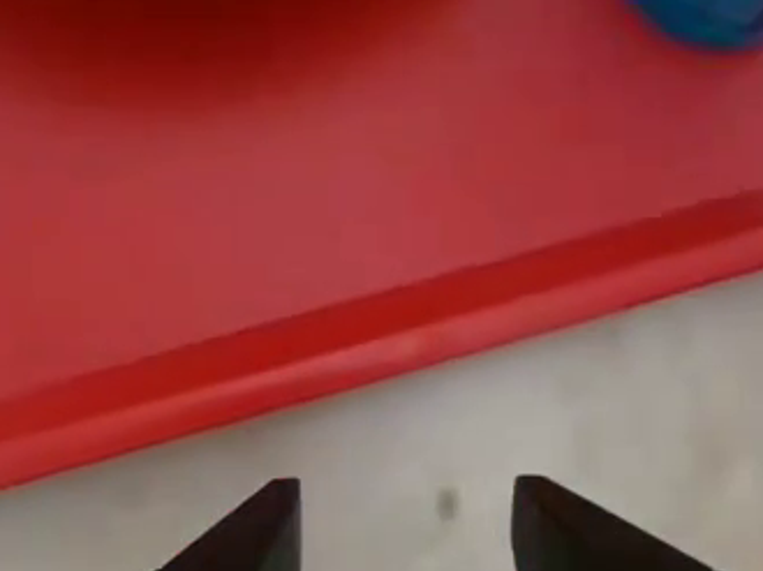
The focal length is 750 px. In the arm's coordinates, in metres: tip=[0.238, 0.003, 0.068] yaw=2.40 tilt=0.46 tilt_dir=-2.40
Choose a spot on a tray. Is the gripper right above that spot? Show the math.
Tray: at (285, 236)
Where the gripper would land: (362, 482)
Error right in the image ≈ -0.019 m
Error up in the image ≈ 0.060 m
Image right, in the arm's axes = (cos(yaw), sin(yaw)) = (cos(2.40), sin(2.40)) = (-0.737, 0.675)
Image up, in the arm's axes = (-sin(yaw), cos(yaw)) = (-0.675, -0.737)
Move = error right × image right + error up × image up = -0.019 × (-0.737, 0.675) + 0.060 × (-0.675, -0.737) = (-0.026, -0.057) m
New position = tip + move = (0.238, 0.003) + (-0.026, -0.057) = (0.212, -0.054) m
Length of the move = √((-0.026)² + (-0.057)²) = 0.063 m
Lined up (within 0.02 m)? 0.063 ≥ 0.02, so no
